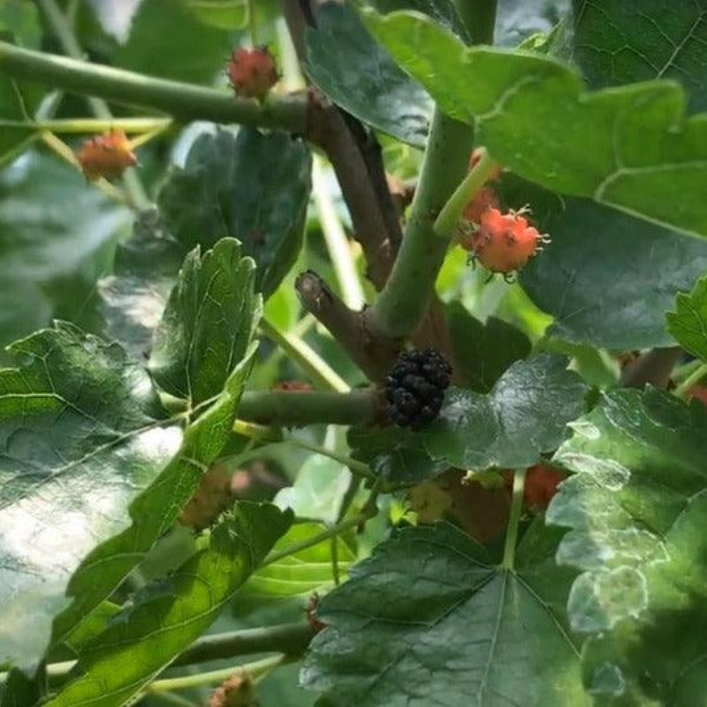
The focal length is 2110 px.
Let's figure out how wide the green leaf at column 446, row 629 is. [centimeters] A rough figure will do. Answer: Approx. 4 centimeters.
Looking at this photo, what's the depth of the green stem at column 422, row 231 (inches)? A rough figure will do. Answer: Approx. 15 inches.
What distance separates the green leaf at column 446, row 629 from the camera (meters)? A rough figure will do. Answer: Approx. 0.36 meters.
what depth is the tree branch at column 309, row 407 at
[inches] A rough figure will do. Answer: Approx. 15 inches.
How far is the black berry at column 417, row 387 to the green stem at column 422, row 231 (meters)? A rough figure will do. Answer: Approx. 0.03 meters.
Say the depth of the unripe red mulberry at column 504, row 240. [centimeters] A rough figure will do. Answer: Approx. 38 centimeters.
